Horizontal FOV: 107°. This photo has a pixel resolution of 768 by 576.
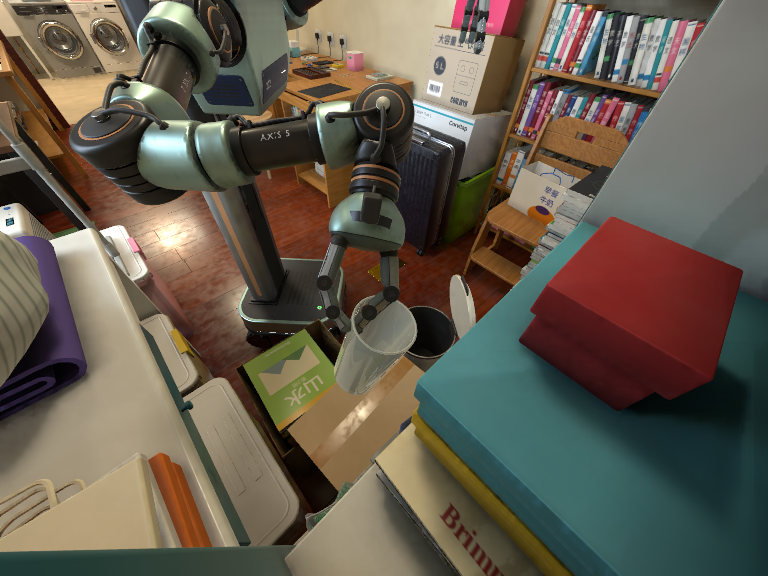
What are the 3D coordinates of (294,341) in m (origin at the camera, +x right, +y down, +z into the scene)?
(-0.335, 0.200, 1.066)

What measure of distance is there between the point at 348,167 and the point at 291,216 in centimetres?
57.8

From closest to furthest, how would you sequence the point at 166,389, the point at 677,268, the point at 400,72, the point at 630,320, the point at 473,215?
the point at 630,320
the point at 677,268
the point at 166,389
the point at 473,215
the point at 400,72

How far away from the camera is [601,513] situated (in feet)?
0.419

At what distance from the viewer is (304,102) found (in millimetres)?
1821

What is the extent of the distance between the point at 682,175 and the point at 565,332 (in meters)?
0.189

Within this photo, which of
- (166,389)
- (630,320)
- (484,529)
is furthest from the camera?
(166,389)

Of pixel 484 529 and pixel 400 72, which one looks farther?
pixel 400 72

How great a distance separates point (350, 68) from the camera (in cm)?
228.9

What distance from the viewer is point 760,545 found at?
0.122 meters

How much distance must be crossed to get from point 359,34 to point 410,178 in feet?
5.347

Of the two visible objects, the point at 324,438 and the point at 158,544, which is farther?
the point at 324,438

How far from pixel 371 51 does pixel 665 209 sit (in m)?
2.795

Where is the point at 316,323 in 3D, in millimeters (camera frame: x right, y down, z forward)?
(-276, 145, 1162)

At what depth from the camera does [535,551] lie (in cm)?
16.9

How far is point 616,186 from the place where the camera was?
256 mm

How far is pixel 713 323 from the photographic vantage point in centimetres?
13.2

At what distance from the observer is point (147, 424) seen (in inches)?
19.50

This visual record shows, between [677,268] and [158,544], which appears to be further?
[158,544]

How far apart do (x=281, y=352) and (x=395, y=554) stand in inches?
34.77

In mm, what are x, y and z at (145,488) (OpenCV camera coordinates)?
(-288, 242, 344)

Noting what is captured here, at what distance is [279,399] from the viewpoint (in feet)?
3.023

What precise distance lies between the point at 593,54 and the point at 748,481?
1748mm
